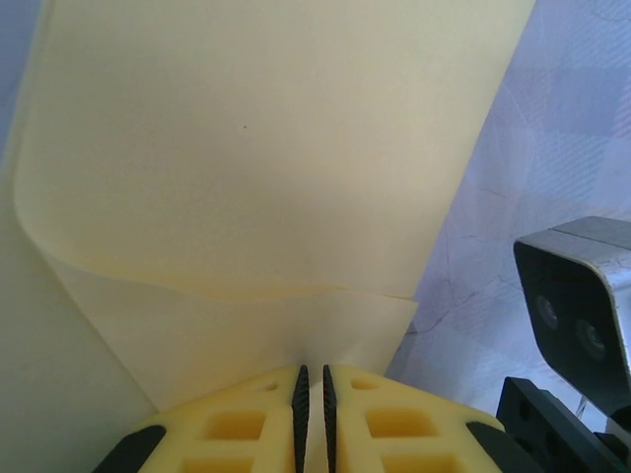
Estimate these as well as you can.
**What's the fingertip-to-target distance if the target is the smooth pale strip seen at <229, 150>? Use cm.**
Around 5.9 cm to the smooth pale strip seen at <229, 150>.

